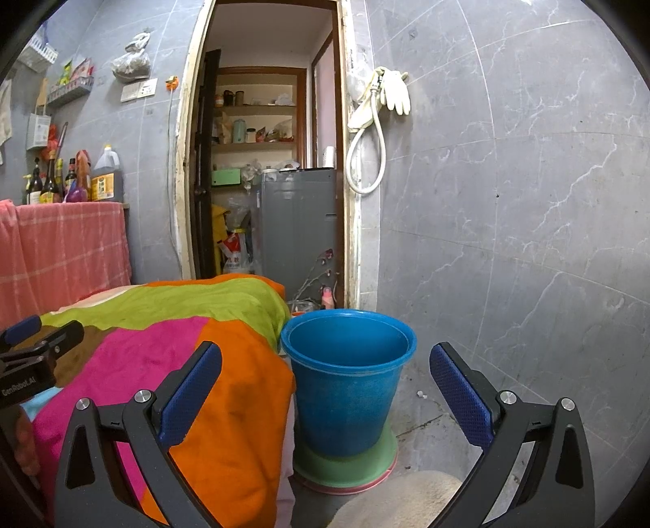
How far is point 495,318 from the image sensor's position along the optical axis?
0.532m

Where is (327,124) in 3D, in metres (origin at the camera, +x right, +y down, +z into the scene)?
(0.039, -1.098, 1.637)

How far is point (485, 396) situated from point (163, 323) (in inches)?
14.71

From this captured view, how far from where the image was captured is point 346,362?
61.8cm

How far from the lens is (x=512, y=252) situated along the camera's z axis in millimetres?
470

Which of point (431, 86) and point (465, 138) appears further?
point (431, 86)

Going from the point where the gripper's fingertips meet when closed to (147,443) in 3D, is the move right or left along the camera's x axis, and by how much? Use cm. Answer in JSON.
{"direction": "left", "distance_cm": 5.0}

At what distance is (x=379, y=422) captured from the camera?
0.445 m

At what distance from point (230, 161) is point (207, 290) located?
193.2 cm

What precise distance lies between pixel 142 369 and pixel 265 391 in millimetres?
146

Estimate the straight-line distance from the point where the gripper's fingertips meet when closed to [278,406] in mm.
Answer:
174

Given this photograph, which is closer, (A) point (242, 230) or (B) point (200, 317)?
(B) point (200, 317)

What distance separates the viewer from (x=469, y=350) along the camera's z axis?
2.042 ft

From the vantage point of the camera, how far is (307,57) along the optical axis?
1.778m

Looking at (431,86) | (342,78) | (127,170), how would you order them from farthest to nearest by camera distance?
(342,78) → (127,170) → (431,86)

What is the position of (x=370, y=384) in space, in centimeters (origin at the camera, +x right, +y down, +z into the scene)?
(8.0, 18.8, 37.8)

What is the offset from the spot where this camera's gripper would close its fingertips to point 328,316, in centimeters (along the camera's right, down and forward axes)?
(1.2, 7.2, 46.2)

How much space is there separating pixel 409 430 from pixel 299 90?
258.6 centimetres

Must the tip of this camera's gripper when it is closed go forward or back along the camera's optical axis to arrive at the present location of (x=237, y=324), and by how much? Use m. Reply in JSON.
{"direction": "forward", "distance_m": 0.187}

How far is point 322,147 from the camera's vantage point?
1797mm

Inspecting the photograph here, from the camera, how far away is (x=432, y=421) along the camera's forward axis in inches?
26.19

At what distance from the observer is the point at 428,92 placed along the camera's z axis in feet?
2.064

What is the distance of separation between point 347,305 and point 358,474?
2.616 feet

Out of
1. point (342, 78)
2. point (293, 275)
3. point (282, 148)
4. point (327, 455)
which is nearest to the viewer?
point (327, 455)

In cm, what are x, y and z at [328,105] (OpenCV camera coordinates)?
(4.2, -124.1, 157.5)

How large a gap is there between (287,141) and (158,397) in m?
2.362

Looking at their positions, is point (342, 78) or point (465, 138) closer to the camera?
point (465, 138)
